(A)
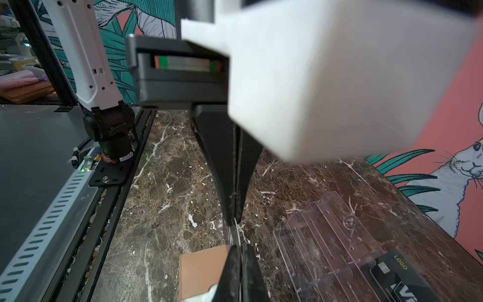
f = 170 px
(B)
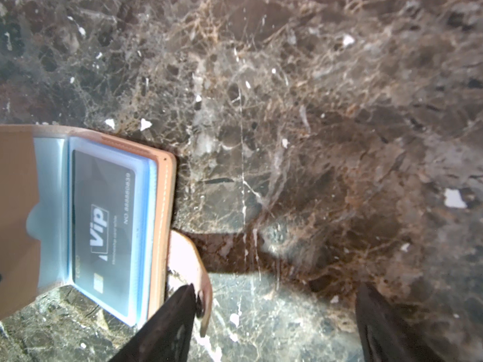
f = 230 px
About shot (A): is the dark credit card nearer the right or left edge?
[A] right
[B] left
[A] right
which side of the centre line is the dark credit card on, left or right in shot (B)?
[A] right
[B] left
[B] left
